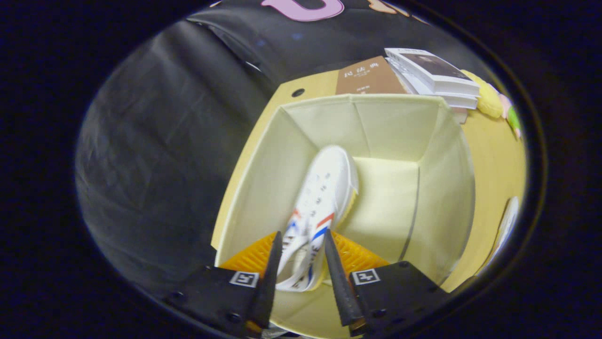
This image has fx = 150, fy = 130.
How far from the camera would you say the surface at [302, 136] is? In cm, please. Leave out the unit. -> 23.4
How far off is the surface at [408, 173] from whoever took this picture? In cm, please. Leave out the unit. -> 21.0
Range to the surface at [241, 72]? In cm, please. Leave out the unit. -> 60.7
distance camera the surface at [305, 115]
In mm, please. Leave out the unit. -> 193
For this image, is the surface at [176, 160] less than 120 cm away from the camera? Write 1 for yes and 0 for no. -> 1
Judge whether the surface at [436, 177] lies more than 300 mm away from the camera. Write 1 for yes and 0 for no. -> 0
